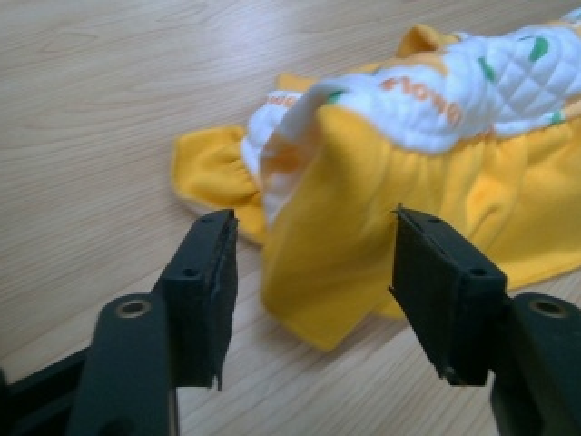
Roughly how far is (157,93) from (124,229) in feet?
0.277

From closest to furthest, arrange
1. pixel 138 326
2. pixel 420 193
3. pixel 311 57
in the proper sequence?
1. pixel 138 326
2. pixel 420 193
3. pixel 311 57

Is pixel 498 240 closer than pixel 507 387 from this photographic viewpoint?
No

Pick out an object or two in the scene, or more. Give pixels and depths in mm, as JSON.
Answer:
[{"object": "yellow cloth", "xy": [527, 182], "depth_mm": 161}]

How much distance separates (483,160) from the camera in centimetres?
15.2

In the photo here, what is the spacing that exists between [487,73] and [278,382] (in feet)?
0.420

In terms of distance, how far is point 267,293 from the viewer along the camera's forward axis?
122 mm

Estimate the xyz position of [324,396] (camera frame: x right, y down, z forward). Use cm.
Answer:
(1.2, 6.6, 14.6)

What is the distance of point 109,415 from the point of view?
0.153 feet

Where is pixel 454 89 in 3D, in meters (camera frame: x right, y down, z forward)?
(0.046, -0.036, 0.112)

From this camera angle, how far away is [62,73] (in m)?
0.209

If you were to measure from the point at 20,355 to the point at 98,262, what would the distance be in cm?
4.2

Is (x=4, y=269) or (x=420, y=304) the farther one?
(x=4, y=269)

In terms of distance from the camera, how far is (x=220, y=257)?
0.273 feet

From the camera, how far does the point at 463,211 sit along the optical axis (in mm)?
143

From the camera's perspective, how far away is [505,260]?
0.177 meters

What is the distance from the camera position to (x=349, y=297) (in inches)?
4.98

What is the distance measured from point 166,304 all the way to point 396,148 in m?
0.067
